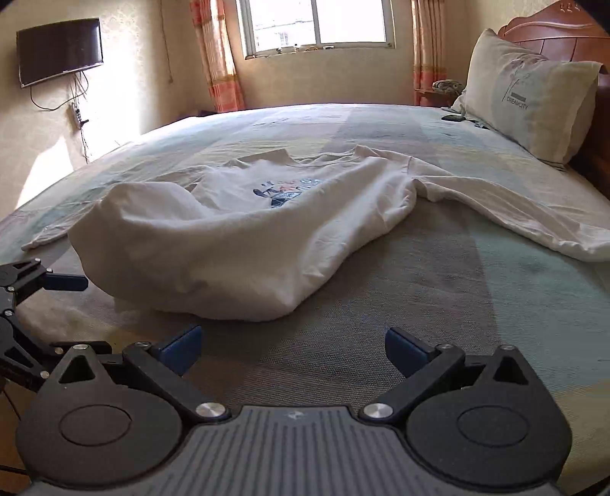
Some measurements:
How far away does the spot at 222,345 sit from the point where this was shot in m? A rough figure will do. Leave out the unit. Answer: 0.20
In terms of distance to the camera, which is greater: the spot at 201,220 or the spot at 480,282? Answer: spot at 480,282
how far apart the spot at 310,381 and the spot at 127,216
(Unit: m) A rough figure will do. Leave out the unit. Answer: 0.16
